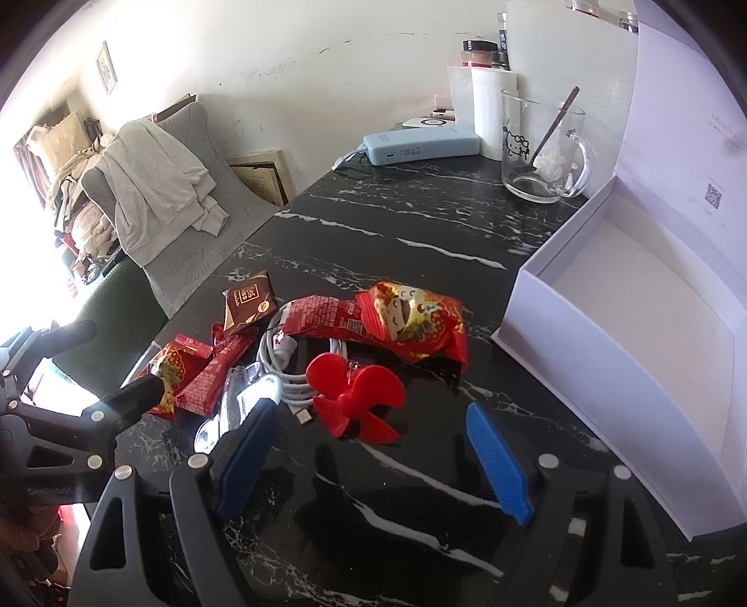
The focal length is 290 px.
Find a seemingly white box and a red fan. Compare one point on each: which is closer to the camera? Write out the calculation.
Seemingly white box: at (613, 277), depth ≈ 17.2 cm
Red fan: at (348, 392), depth ≈ 12.9 cm
Compare the depths: 12.9 < 17.2
Closer: red fan
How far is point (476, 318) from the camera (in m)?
0.176
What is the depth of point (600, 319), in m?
0.154
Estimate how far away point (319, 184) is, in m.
0.322
